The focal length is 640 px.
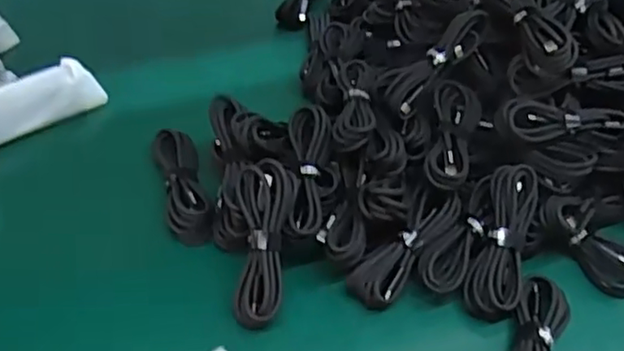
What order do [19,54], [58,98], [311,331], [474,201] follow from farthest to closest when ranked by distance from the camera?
[19,54], [58,98], [474,201], [311,331]

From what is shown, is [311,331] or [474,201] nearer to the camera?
[311,331]

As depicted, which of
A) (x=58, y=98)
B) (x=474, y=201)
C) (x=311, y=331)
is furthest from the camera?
(x=58, y=98)

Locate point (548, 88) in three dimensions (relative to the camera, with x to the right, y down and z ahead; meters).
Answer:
(0.189, -0.070, 0.512)

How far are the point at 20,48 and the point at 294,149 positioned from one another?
0.316 m

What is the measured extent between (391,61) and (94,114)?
0.908ft

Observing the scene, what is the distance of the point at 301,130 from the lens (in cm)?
49.4

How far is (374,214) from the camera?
0.447 metres

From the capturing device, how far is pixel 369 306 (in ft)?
1.485

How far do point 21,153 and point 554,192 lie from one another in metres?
0.429

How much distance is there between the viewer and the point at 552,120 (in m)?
0.497

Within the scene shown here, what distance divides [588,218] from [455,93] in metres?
0.143

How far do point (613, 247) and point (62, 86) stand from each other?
1.525ft

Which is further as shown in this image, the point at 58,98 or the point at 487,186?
the point at 58,98

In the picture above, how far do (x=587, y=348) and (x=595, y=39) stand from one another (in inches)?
9.66

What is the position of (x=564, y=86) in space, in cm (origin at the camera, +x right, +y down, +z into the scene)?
(20.4, -7.2, 51.8)

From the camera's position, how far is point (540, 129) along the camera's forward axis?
0.490 metres

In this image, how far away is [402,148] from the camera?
474mm

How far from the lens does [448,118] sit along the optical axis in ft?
1.688

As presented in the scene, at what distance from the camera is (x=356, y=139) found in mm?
469

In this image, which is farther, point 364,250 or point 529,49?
point 529,49

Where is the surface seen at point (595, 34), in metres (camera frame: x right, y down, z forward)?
(0.232, -0.115, 0.523)

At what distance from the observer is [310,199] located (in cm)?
46.0
